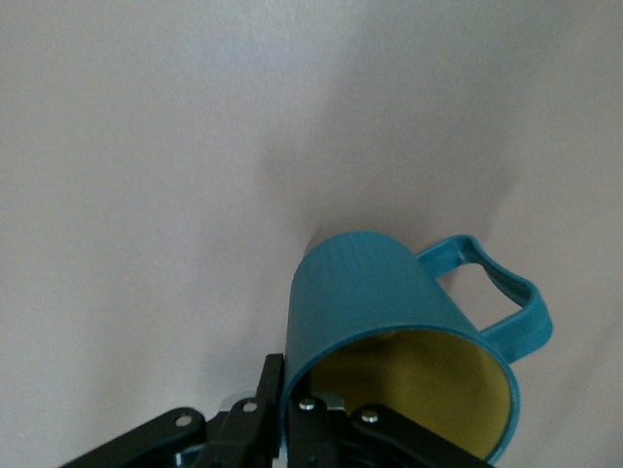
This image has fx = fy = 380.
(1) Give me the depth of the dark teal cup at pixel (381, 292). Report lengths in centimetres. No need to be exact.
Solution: 13 cm
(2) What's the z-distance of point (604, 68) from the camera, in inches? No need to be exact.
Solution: 8 in
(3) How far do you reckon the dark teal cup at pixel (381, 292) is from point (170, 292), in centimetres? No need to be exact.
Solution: 14 cm
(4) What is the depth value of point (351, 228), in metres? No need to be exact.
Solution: 0.22 m
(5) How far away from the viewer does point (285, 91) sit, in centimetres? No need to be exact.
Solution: 20 cm
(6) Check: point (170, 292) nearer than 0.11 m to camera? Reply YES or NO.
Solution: NO
